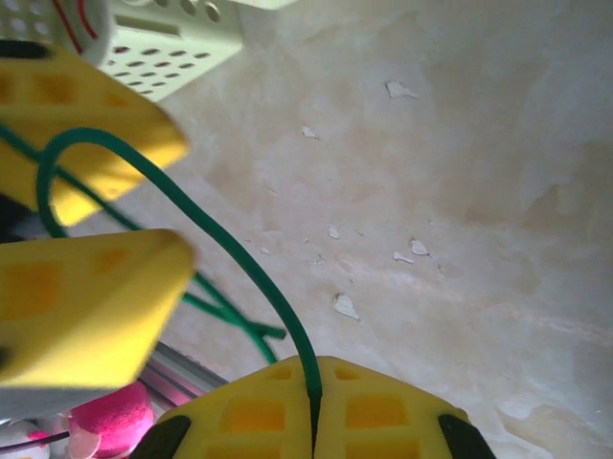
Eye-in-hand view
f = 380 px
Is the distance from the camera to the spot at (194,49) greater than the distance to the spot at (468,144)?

Yes

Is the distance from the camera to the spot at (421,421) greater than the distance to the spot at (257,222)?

No

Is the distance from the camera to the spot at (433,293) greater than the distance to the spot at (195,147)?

No

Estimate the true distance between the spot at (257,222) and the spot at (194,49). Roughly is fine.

Approx. 102 mm

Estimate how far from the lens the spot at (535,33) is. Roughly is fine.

Approx. 132 mm

